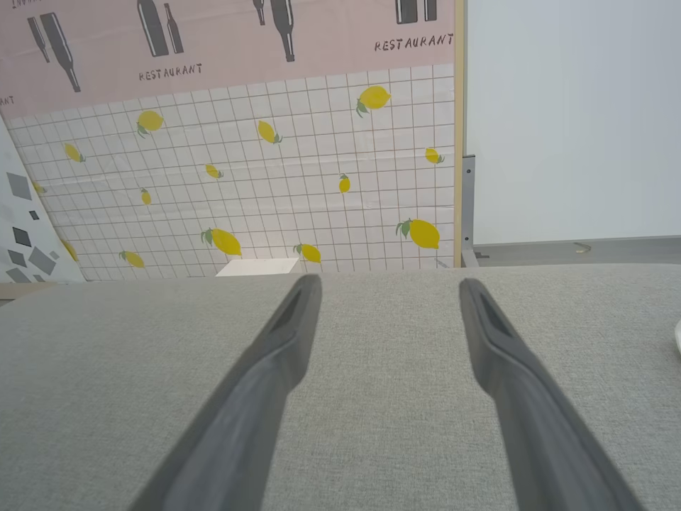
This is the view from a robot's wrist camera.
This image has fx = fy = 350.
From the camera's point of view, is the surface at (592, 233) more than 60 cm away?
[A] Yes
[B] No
[A] Yes
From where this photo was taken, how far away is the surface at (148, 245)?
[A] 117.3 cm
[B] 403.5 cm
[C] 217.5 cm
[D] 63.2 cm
[A] 117.3 cm
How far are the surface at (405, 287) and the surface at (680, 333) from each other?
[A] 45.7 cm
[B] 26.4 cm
[B] 26.4 cm
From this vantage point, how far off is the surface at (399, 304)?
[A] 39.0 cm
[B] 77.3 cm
[A] 39.0 cm
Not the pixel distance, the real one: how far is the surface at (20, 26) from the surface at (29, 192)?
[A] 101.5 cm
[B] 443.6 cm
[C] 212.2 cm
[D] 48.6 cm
[D] 48.6 cm
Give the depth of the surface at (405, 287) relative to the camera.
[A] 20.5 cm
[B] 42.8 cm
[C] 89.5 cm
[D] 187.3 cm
[B] 42.8 cm
